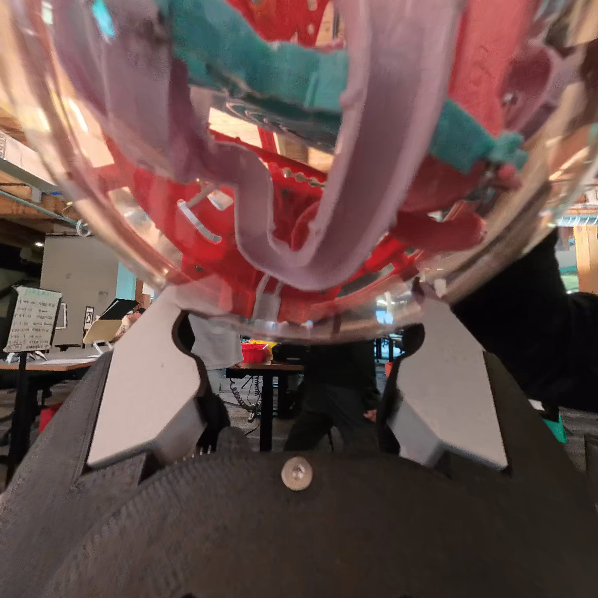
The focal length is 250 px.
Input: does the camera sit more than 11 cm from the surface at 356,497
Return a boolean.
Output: false
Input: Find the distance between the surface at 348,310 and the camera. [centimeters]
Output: 8.7 cm
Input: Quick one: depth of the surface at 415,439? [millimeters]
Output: 63 mm
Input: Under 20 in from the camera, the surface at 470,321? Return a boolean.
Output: true
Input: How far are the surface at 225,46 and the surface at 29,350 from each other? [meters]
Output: 1.887 m
